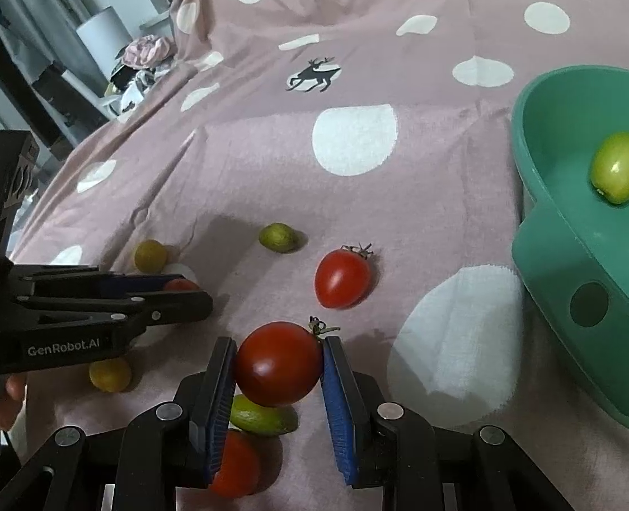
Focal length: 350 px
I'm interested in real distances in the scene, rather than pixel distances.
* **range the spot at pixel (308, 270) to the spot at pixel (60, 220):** 15.1 in
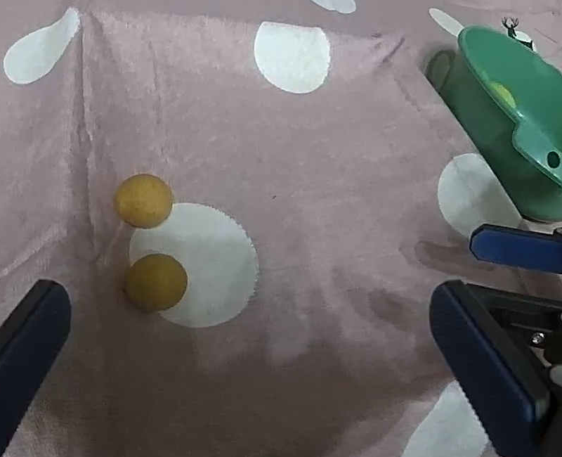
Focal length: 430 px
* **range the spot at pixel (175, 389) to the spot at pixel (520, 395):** 5.5 in
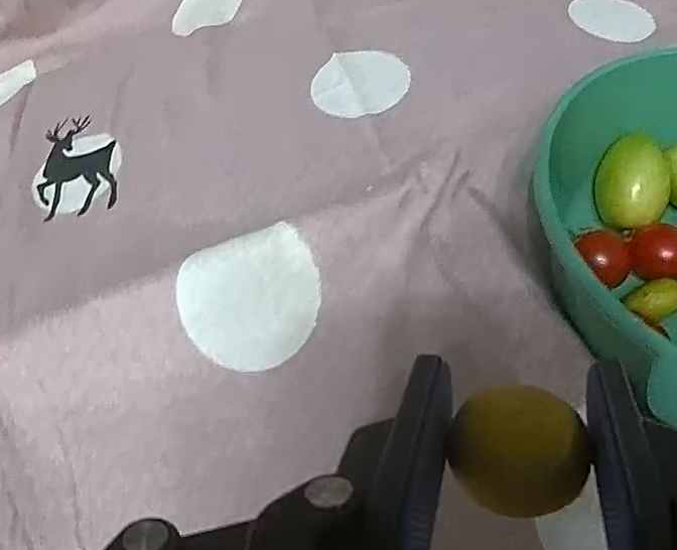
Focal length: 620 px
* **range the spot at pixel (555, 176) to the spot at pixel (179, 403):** 7.7 in
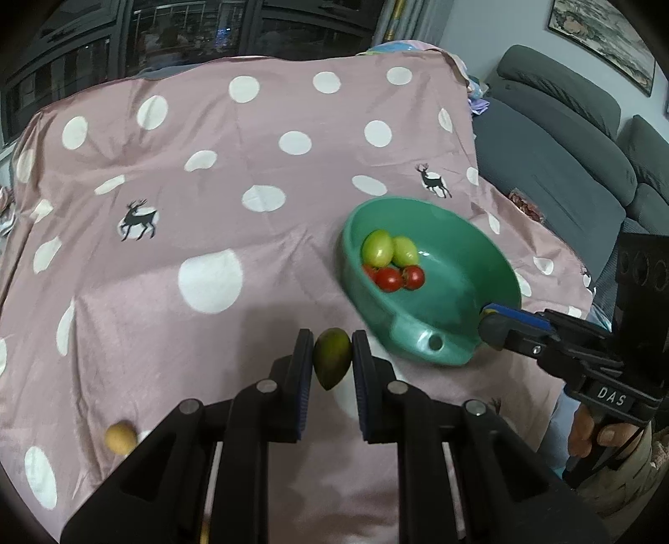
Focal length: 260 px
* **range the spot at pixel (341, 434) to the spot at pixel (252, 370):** 3.7 in
